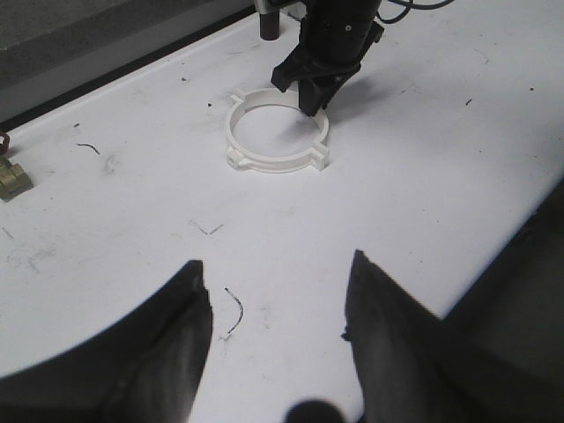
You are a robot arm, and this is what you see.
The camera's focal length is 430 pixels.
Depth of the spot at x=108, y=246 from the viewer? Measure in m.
0.421 m.
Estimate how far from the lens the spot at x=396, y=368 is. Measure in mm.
86 mm.
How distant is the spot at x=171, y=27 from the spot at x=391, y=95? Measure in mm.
314 mm.
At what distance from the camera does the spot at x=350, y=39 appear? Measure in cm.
42.3 cm.
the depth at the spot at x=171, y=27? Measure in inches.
23.6 in.
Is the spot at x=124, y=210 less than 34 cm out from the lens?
Nope.
